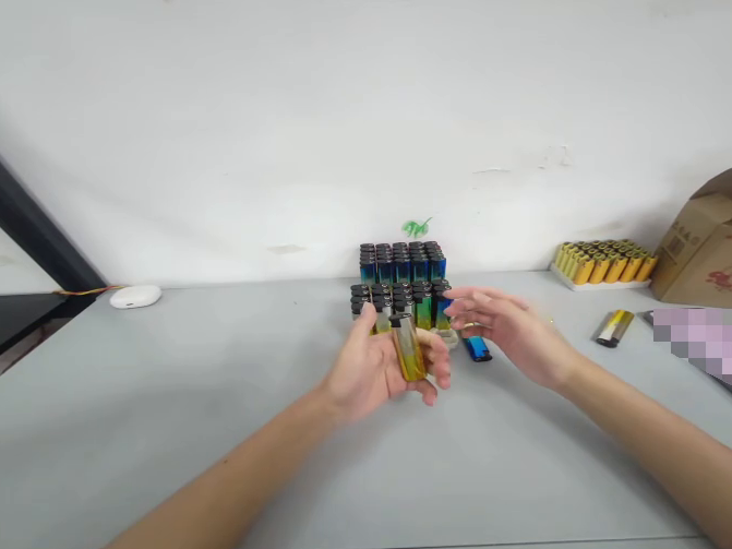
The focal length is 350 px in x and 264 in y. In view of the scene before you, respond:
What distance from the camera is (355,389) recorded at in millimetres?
258

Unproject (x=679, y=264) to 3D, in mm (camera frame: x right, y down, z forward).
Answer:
(400, -16, 415)

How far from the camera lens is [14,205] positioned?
469 mm

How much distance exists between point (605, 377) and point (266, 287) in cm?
45.9

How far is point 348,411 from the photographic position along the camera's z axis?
0.267 meters

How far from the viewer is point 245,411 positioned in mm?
333

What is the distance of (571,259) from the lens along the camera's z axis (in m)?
0.475

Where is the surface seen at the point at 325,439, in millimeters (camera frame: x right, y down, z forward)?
(-29, 160, 260)

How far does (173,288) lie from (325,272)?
247 mm

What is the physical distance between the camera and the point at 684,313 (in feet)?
1.621

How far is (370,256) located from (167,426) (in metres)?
0.313

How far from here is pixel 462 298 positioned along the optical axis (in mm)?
330

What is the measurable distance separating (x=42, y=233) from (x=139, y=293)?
0.158m

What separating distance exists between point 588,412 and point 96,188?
63.3 cm

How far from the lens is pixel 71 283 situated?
56.4 centimetres

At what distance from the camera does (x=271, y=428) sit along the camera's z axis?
252 mm

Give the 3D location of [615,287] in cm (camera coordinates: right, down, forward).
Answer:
(36.4, 2.6, 48.2)

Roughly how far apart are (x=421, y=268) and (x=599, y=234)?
11.26 inches
